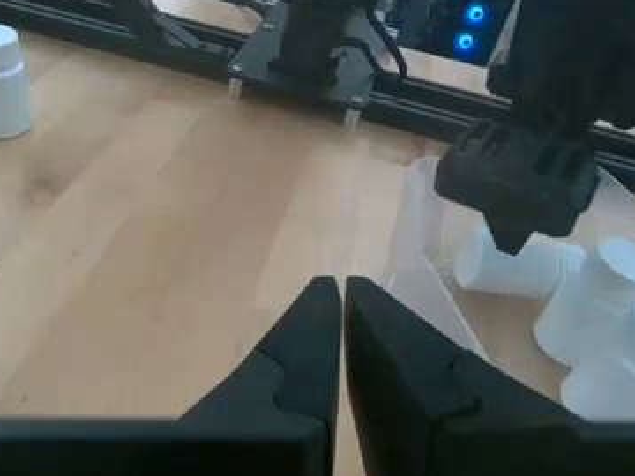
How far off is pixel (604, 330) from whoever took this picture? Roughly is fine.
About 30 centimeters

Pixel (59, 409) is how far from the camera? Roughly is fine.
About 25 centimeters

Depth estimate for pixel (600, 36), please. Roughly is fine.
About 24 centimeters

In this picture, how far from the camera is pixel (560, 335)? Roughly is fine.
About 34 centimeters

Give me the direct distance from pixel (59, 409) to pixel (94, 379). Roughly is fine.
About 2 centimeters

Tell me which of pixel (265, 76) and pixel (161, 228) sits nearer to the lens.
Pixel (161, 228)

